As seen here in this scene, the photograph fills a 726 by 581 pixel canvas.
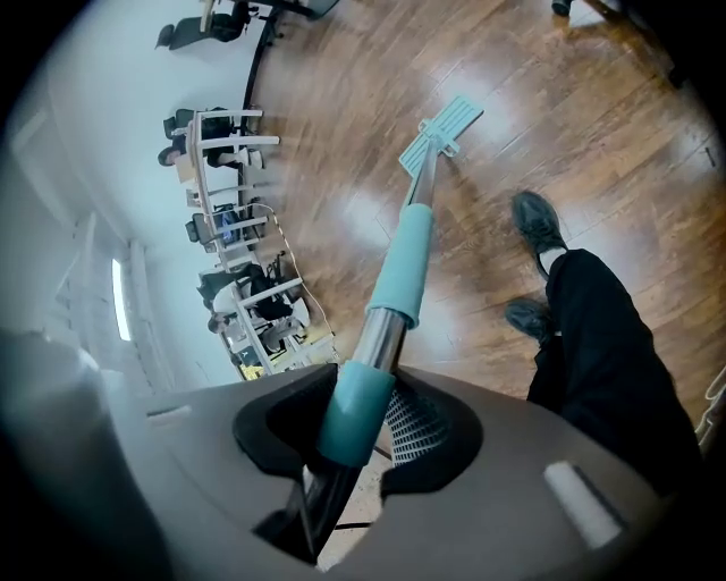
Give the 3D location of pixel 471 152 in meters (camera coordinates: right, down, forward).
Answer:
(0.254, -0.319, 0.309)

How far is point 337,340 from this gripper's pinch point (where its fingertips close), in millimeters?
1294

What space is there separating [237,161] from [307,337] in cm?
191.9

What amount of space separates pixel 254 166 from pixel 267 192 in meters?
0.266

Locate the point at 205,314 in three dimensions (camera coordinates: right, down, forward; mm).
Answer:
(-2453, 449, 2063)

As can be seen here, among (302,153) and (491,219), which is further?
(302,153)

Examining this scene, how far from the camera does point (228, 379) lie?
2.029 meters

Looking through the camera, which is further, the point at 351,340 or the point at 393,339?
the point at 351,340

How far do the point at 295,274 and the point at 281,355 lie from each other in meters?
1.159

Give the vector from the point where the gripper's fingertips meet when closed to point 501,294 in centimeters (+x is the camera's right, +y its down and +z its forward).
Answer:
(37.1, -3.0, 27.8)

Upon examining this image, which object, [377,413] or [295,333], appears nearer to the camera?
[377,413]

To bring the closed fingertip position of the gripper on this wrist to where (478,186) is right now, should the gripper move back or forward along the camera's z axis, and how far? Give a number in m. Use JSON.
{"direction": "forward", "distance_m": 0.228}

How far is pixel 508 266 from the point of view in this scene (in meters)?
0.351

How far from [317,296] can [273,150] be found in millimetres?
1169

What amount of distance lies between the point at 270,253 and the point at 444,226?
1.960 meters

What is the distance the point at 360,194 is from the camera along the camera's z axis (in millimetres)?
611

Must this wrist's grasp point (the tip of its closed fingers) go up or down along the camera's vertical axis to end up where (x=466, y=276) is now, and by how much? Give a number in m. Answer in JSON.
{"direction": "up", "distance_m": 0.080}

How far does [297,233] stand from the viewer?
1.133m

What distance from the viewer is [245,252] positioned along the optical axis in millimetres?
2621

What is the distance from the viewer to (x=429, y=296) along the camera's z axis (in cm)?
56.1

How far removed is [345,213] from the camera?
71.2 centimetres

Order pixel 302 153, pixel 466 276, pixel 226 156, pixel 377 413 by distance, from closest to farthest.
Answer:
pixel 377 413 < pixel 466 276 < pixel 302 153 < pixel 226 156

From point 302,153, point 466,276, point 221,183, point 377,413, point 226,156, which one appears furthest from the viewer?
point 221,183

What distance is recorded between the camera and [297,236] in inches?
45.08

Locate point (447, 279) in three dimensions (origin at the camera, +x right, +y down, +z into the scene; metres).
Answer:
(0.251, -0.019, 0.491)

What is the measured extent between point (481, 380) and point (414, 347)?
0.976 ft

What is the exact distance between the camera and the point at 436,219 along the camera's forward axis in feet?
1.468
